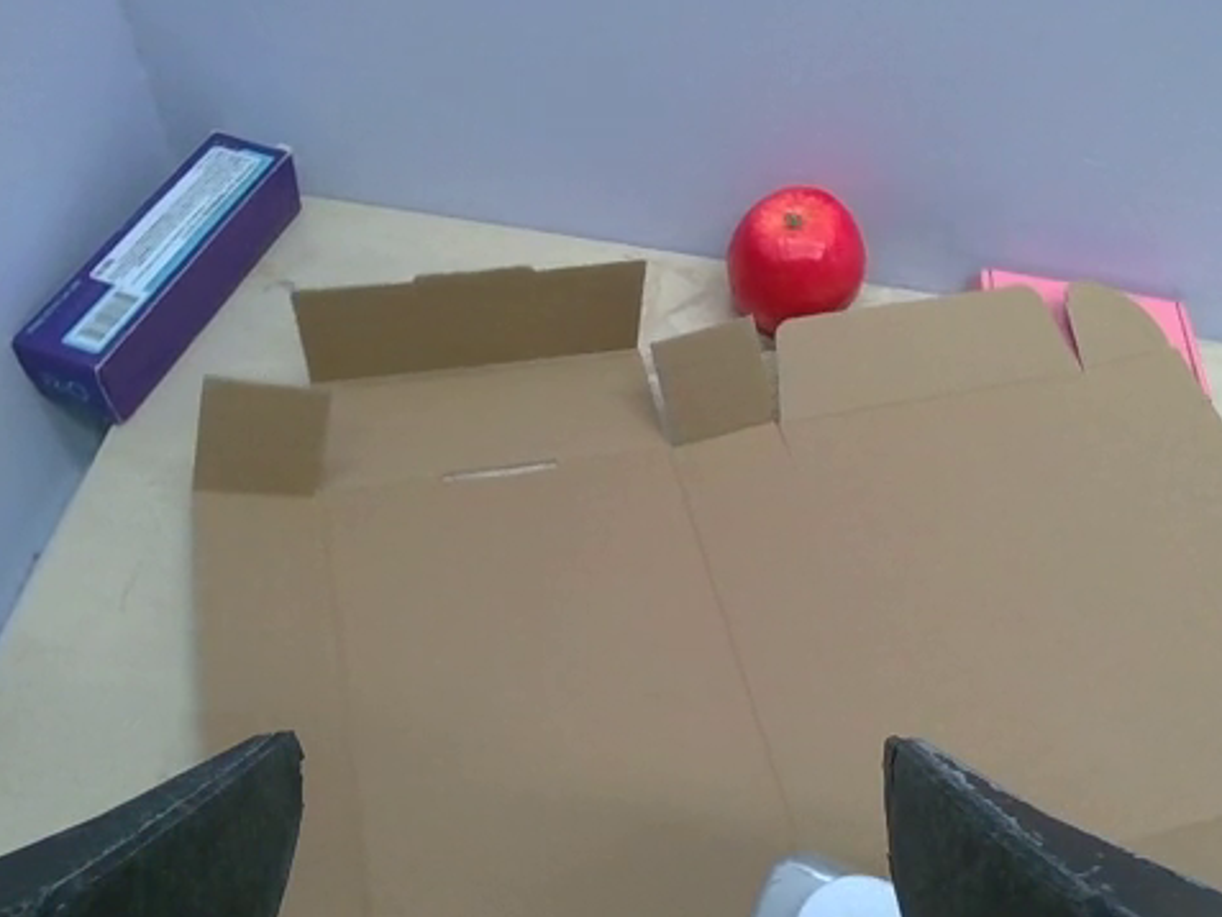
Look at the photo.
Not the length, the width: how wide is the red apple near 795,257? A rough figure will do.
Roughly 3 in.
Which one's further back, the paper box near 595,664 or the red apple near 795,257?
The red apple.
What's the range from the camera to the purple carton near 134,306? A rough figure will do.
Roughly 19 in.
